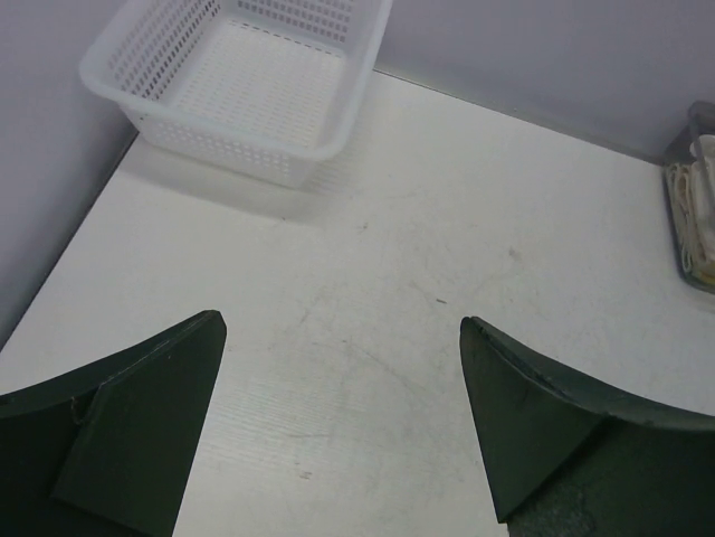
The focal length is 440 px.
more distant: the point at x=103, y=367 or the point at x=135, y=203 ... the point at x=135, y=203
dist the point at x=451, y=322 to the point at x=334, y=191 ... 206 millimetres
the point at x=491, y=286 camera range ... 514 millimetres
